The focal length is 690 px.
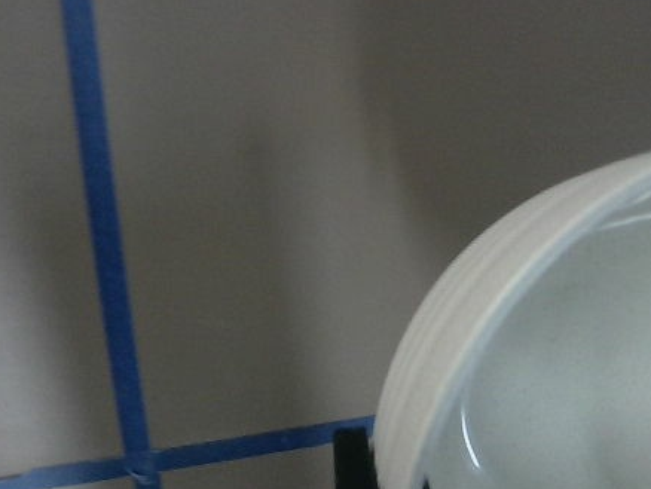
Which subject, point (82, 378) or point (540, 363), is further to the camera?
point (82, 378)

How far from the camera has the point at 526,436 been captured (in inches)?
8.18

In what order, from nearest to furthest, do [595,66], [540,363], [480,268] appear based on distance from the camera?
[480,268] < [540,363] < [595,66]

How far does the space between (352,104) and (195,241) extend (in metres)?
0.075

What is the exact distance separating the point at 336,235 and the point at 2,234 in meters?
0.118

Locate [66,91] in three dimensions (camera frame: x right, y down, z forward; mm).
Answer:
(-86, -51, 227)

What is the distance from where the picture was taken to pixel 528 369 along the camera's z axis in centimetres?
20.7

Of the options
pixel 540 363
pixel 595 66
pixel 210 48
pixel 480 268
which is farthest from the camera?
pixel 595 66

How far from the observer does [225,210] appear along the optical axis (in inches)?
9.76

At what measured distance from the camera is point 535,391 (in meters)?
0.208

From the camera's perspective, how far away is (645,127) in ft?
0.875

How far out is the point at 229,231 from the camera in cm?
25.0

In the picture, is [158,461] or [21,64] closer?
[21,64]

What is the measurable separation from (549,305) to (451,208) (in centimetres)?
7.0

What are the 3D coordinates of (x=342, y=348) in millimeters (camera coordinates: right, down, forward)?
(7, 41, 272)

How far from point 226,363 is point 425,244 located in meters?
0.089

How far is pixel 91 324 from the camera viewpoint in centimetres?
25.2

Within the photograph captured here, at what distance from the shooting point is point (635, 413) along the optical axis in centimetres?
21.1

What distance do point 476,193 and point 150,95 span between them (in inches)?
4.91

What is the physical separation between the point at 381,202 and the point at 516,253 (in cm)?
12.6

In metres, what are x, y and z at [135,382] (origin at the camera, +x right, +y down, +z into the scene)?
(-0.071, 0.052, 0.261)

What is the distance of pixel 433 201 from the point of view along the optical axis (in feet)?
0.855

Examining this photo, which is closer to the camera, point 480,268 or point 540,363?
point 480,268
